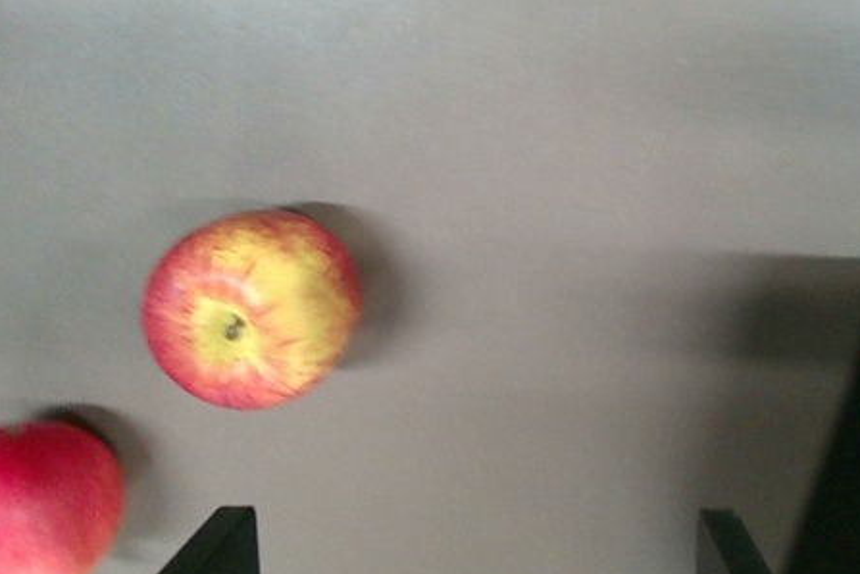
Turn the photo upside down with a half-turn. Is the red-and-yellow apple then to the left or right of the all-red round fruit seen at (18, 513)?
left

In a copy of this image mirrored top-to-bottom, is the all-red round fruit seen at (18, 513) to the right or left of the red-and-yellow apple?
left

